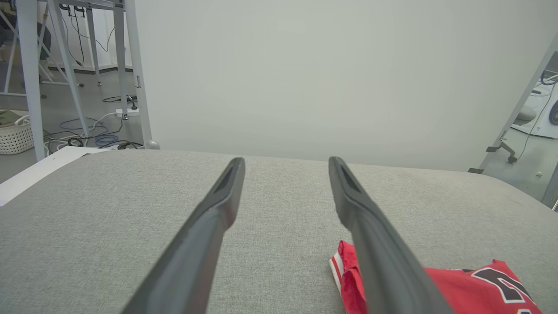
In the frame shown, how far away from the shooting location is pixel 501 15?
533 mm

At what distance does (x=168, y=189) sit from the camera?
1.107 feet

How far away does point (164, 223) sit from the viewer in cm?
27.5

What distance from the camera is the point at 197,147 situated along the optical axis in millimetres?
733

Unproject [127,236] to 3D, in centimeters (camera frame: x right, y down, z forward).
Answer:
(-18.3, 10.5, 25.1)

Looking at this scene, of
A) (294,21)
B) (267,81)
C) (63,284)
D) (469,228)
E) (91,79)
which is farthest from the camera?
(91,79)

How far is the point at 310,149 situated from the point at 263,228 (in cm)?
47.8

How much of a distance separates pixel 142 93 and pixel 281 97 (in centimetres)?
42.9

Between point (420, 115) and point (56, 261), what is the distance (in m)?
0.863

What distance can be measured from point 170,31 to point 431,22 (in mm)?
701

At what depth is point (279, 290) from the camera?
220mm

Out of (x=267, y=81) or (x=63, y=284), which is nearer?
(x=63, y=284)

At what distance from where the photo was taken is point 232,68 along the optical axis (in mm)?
613

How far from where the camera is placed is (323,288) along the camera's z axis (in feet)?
0.743

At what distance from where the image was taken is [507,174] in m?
1.553

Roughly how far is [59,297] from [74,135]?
54.41 inches

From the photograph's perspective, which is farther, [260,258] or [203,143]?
[203,143]

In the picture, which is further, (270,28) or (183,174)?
(270,28)

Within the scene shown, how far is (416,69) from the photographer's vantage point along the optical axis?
0.609 metres

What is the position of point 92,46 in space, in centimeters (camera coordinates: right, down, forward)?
(-178.7, -99.9, 195.4)

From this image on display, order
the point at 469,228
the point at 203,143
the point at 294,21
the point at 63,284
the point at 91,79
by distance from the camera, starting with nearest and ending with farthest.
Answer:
the point at 63,284
the point at 469,228
the point at 294,21
the point at 203,143
the point at 91,79

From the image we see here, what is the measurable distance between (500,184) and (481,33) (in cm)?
41.6

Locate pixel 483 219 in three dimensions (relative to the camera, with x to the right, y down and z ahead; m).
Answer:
(0.371, 0.126, 0.368)
